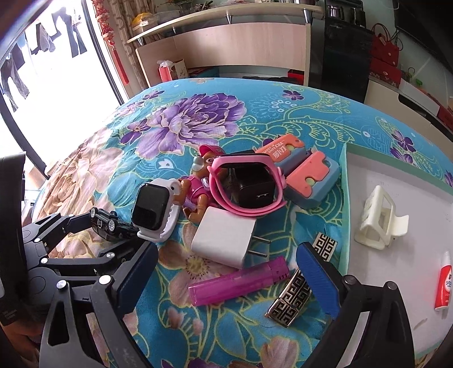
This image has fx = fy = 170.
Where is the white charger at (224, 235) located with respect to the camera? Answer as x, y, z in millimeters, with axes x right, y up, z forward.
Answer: -1, -31, 129
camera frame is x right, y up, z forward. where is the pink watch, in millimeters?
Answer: 1, 27, 133
